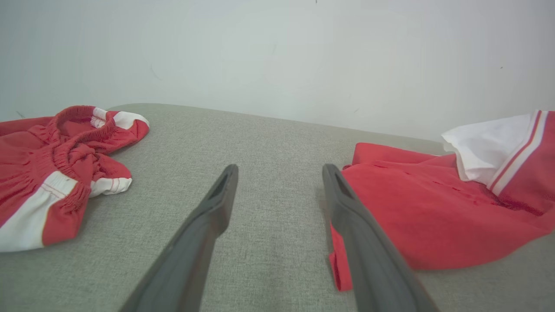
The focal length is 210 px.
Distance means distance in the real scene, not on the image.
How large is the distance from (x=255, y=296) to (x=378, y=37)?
25.07 inches

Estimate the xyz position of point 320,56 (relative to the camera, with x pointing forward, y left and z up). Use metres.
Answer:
(0.555, -0.113, 0.292)

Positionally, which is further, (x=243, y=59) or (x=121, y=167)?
(x=243, y=59)

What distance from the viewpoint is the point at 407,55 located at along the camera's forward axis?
0.552 m

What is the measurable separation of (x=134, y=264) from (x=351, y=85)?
62.3 cm

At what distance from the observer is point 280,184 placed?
0.845 ft

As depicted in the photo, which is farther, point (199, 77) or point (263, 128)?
point (199, 77)

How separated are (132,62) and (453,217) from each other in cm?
75.1

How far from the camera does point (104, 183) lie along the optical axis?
0.674 ft

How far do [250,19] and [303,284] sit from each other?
58.1cm

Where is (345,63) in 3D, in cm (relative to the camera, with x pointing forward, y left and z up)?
(56.5, -18.4, 27.8)

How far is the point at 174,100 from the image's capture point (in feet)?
2.005

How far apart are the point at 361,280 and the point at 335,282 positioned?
0.132m

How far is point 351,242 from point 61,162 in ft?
0.856

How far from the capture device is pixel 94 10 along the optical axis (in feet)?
1.597

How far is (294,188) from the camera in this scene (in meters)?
0.254

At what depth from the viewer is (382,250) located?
2.47 inches

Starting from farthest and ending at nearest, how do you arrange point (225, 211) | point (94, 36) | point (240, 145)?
point (94, 36) → point (240, 145) → point (225, 211)

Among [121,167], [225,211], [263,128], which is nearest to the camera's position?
[225,211]

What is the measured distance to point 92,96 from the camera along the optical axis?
23.56 inches

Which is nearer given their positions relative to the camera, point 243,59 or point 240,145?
point 240,145

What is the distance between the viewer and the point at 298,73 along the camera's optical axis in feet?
1.891

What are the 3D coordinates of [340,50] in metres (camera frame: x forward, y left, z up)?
(0.548, -0.166, 0.305)
